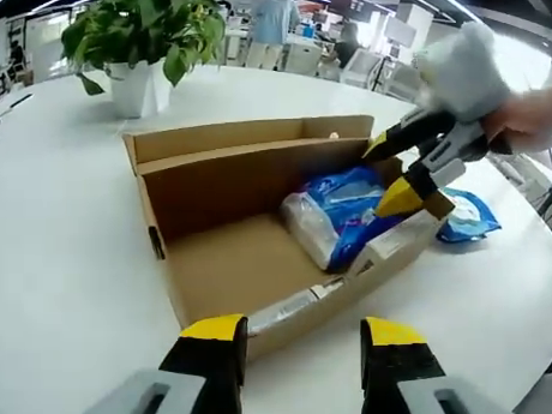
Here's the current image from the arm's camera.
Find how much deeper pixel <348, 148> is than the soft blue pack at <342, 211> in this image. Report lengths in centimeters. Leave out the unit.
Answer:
5.6
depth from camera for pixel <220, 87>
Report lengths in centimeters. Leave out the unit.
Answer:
67.5
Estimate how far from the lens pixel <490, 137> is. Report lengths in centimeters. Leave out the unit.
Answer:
16.1
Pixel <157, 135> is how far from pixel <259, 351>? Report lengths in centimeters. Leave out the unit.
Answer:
30.1
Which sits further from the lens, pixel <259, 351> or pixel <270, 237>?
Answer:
pixel <270, 237>
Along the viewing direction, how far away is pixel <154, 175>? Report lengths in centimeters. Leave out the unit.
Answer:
20.0
